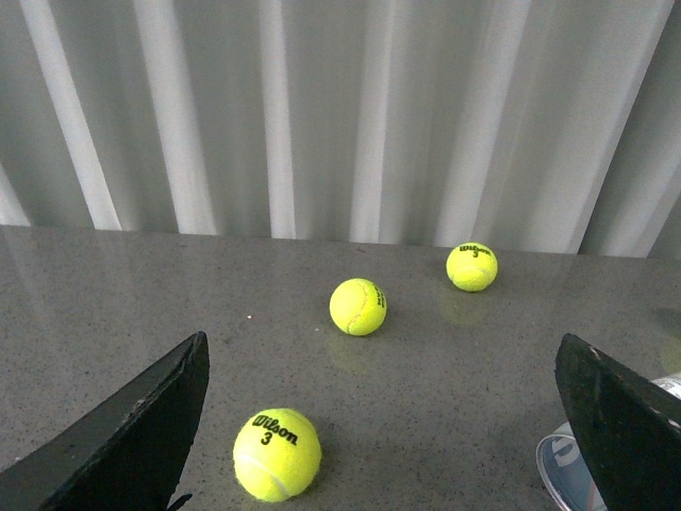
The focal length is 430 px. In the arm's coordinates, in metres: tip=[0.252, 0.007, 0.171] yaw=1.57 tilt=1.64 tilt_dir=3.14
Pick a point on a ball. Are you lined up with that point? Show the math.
Ball: at (278, 449)
Going straight down, the gripper lands: below the picture
Offset right in the picture ≈ -0.048 m
Offset up in the picture ≈ 0.134 m
Picture right, in the arm's axes = (cos(yaw), sin(yaw)) = (cos(1.57), sin(1.57)) = (0.001, 1.000)
Picture up, in the arm's axes = (-sin(yaw), cos(yaw)) = (-1.000, 0.001)
Move = offset right × picture right + offset up × picture up = -0.048 × (0.001, 1.000) + 0.134 × (-1.000, 0.001) = (-0.134, -0.048) m
New position = tip + move = (0.252, 0.007) + (-0.134, -0.048) = (0.118, -0.041) m
Length of the move = √((-0.134)² + (-0.048)²) = 0.142 m
Lined up (within 0.02 m)? 0.142 ≥ 0.02, so no
